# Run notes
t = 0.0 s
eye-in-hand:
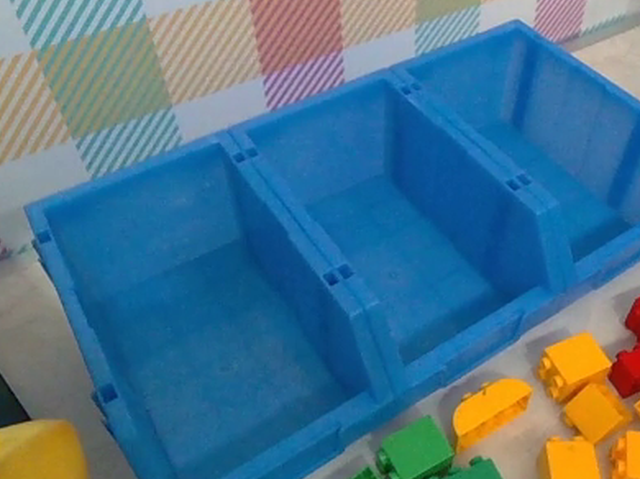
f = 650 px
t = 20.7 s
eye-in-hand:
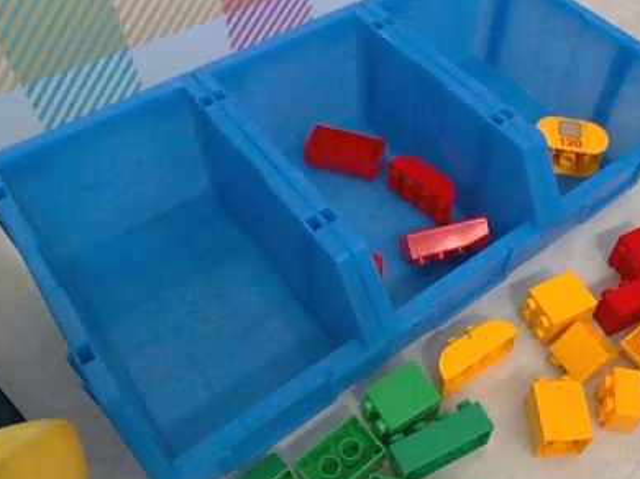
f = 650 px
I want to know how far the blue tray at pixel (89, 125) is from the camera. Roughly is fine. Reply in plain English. 433 mm or so.
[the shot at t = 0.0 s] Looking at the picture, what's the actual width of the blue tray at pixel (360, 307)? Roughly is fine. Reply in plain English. Roughly 248 mm.
